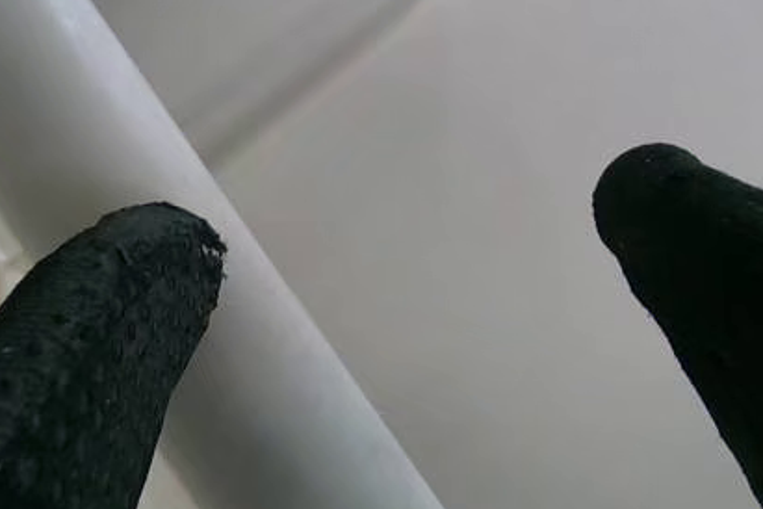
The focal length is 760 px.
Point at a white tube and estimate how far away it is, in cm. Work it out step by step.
Pixel: (296, 472)
Edges: (17, 233), (172, 125)
Span in the image = √((172 − 17)² + (233 − 125)²) = 189 px
True span ≈ 2.6 cm
Depth = focal length × true span / span in the image = 760 × 2.6 / 189 = 10.5 cm
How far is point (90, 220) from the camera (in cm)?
10.5
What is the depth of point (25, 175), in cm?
10.5
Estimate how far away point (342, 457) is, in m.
0.11
